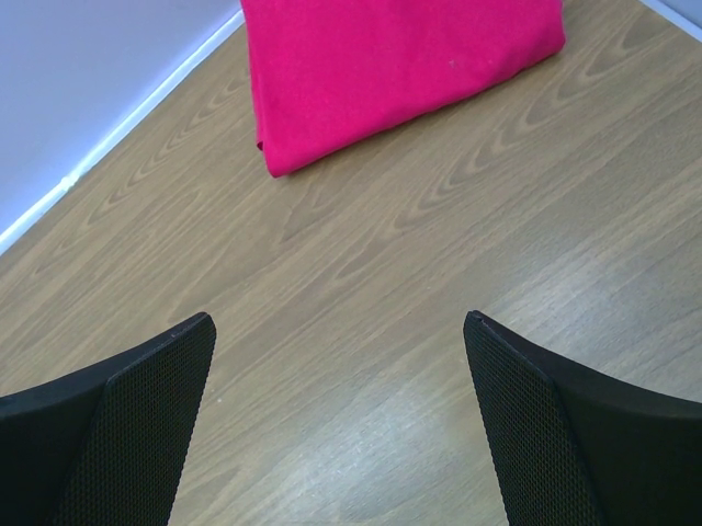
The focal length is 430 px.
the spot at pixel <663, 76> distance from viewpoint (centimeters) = 27.2
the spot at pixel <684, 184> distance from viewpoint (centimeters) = 25.3
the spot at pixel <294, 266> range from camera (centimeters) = 34.9
